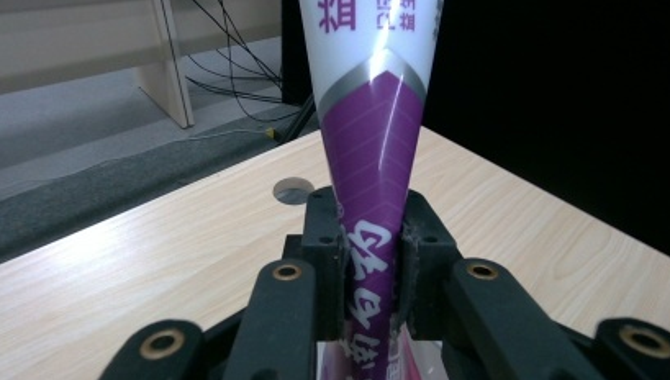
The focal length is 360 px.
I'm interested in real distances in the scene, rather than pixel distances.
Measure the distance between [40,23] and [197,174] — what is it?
27.59 inches

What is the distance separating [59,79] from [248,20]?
31.56 inches

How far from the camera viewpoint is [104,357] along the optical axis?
0.265 metres

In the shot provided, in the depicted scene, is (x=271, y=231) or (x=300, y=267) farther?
(x=271, y=231)

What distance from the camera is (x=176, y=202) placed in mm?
397

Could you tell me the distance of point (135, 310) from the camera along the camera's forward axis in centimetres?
29.5

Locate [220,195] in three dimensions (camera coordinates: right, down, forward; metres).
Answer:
(-0.133, 0.007, 0.411)

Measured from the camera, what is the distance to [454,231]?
0.393 m

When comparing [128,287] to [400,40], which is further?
[128,287]

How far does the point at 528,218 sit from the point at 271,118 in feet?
5.151

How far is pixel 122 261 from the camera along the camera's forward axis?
0.332 m

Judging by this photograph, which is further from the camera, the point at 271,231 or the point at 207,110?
the point at 207,110

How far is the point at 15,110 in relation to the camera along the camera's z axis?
171.0 cm

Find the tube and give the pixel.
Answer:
(372, 197)

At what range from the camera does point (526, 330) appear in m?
0.053

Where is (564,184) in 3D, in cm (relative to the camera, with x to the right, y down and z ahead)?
(63.1, -1.6, 97.3)

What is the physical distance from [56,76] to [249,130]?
0.764 metres

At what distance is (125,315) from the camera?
291 mm
